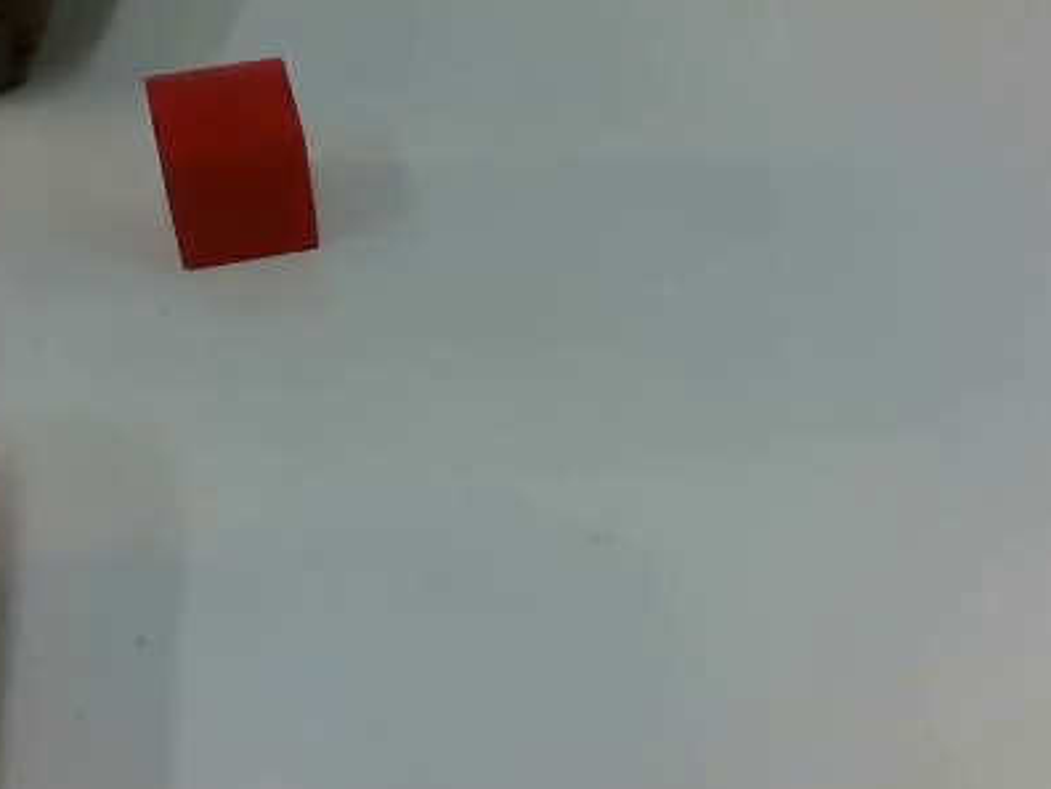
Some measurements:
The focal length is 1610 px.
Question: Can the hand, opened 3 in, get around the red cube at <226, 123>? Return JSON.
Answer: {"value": true}

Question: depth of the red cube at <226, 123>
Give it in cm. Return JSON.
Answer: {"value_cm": 53.5}

